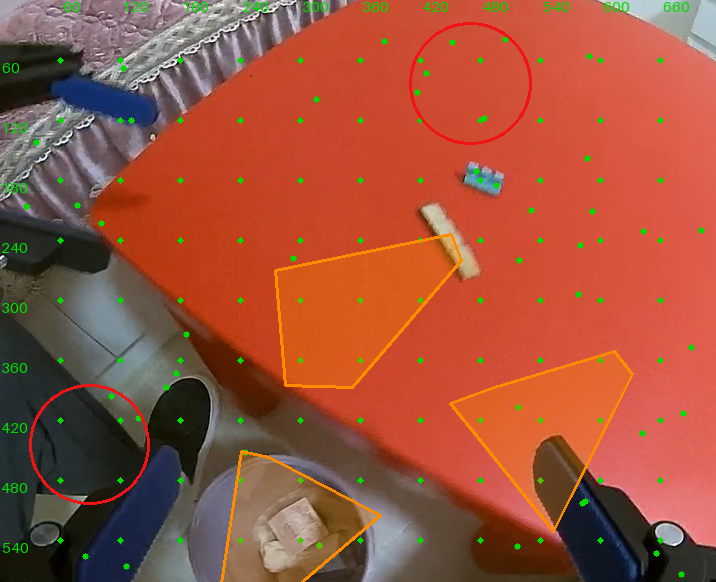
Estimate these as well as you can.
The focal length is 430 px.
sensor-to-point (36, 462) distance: 29.3cm
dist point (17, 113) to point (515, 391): 47.7cm
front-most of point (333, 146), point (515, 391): point (515, 391)
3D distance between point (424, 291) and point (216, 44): 39.8cm
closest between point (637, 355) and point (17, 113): point (637, 355)
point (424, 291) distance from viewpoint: 24.3cm
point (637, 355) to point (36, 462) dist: 48.4cm
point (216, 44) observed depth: 42.7cm
